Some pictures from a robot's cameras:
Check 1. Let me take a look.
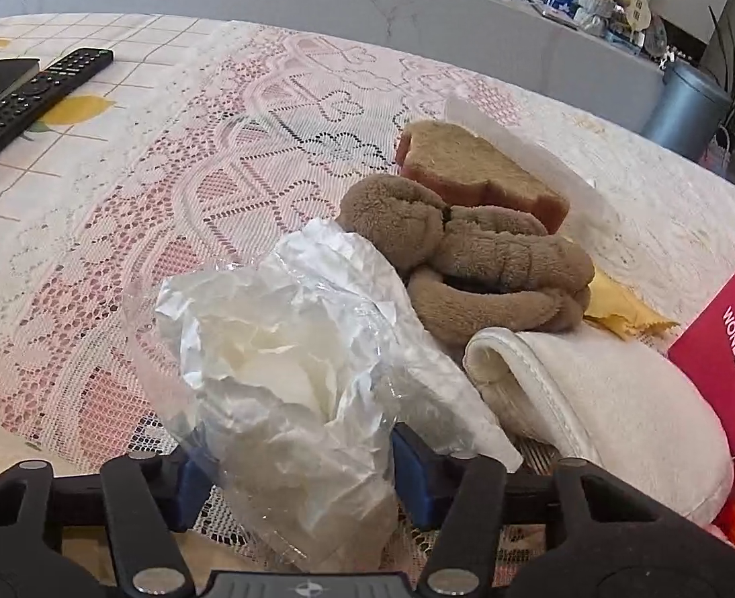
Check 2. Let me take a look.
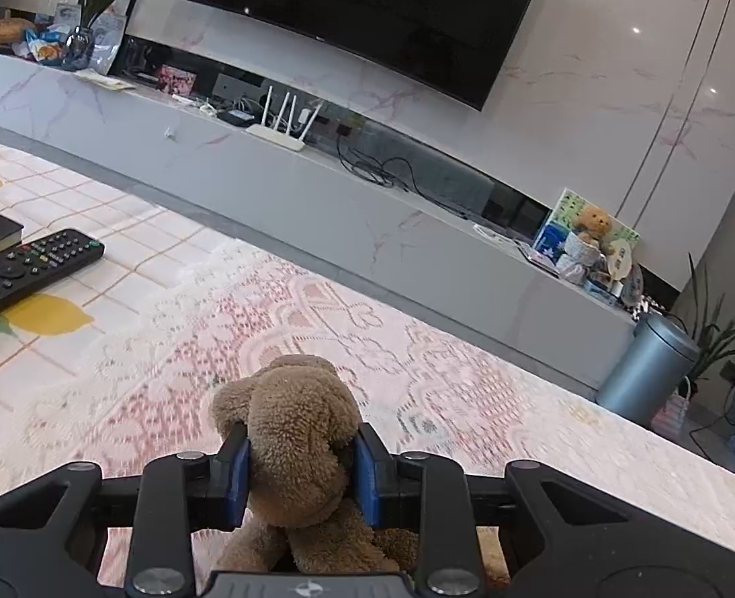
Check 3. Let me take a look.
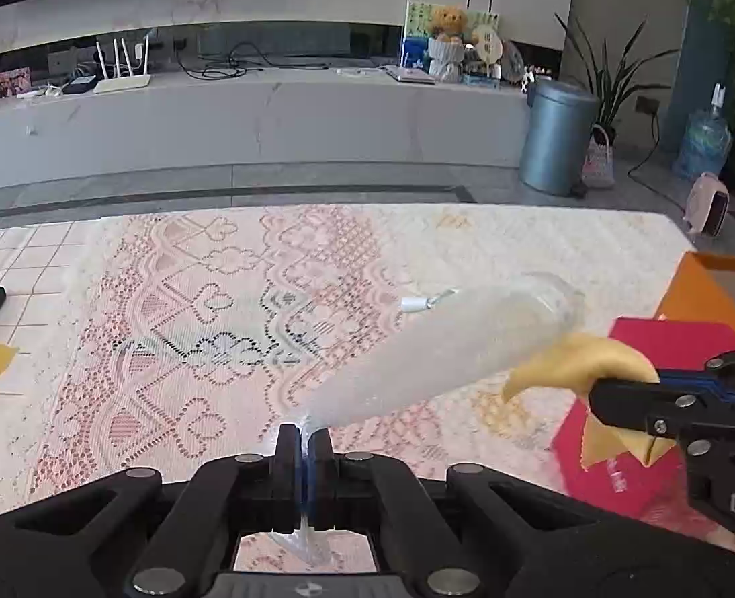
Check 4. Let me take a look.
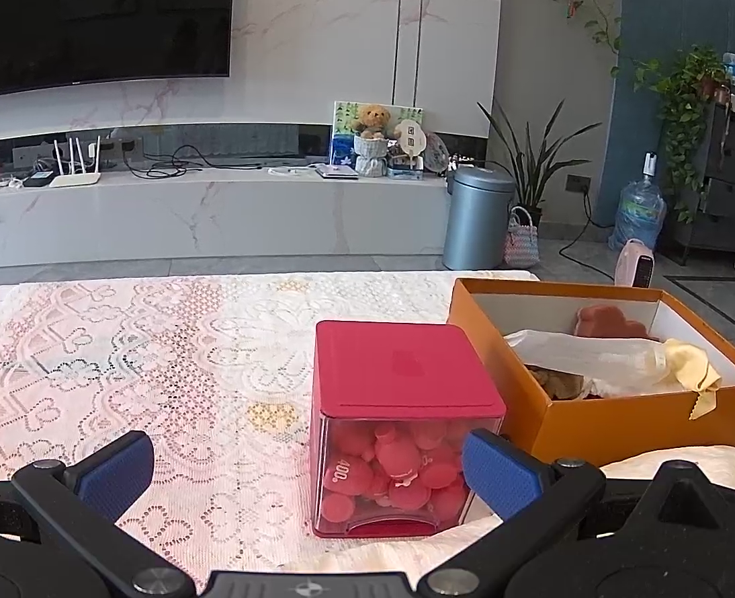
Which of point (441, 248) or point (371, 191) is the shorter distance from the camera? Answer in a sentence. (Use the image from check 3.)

Point (441, 248) is closer to the camera.

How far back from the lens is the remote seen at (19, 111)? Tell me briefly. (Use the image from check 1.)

29.8 centimetres.

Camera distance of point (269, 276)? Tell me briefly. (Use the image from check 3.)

Approximately 47.6 centimetres.

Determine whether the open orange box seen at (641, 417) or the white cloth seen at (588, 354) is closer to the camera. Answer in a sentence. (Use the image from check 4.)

The closer one is the open orange box.

